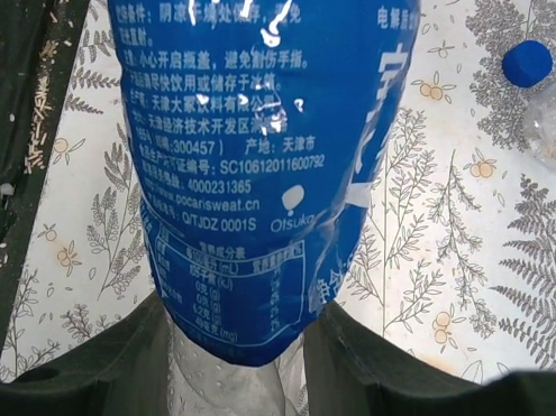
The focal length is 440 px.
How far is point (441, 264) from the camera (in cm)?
27.4
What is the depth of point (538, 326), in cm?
27.7
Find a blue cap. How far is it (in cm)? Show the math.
Position in the image: (528, 63)
Opposite edges: (515, 46), (539, 81)
Size in the image = sqrt((539 - 515)^2 + (81 - 46)^2) = 42 px
Actual size ≈ 2.9 cm
Distance from the camera = focal length * actual size / size in the image = 440 * 2.9 / 42 = 30.4 cm
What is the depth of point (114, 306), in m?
0.239
